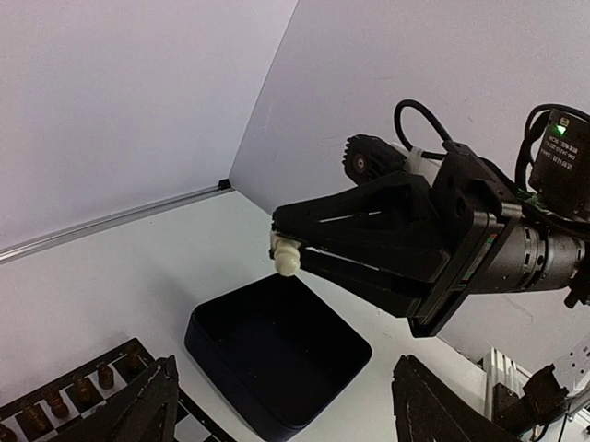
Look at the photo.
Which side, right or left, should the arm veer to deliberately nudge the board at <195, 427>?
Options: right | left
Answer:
left
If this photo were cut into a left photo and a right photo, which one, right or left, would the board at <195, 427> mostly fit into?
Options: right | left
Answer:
left
